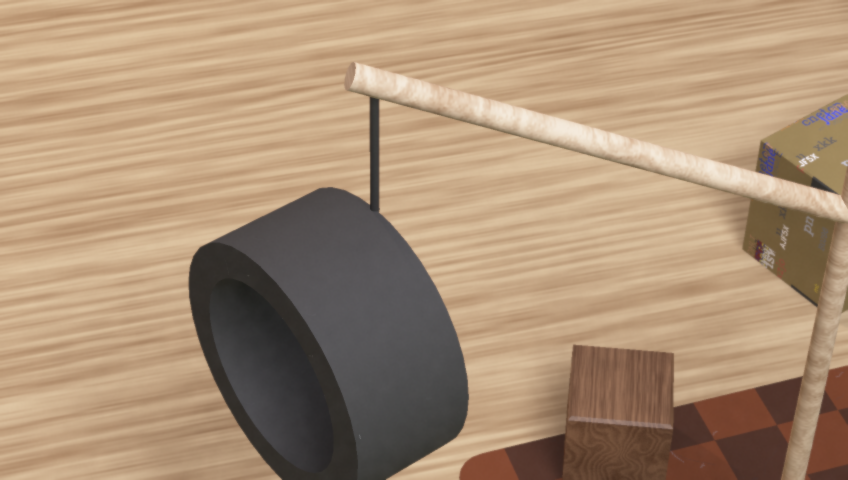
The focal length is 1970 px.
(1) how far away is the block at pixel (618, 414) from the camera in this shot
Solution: 906 mm.
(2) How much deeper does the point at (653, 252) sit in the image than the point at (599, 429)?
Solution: 153 mm.
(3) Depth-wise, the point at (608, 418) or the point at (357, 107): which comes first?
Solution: The point at (608, 418).
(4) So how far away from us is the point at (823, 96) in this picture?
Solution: 1161 mm.
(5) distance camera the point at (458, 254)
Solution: 1056 mm.
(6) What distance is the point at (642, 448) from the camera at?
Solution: 913 mm.
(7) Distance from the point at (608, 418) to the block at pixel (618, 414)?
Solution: 5 mm.
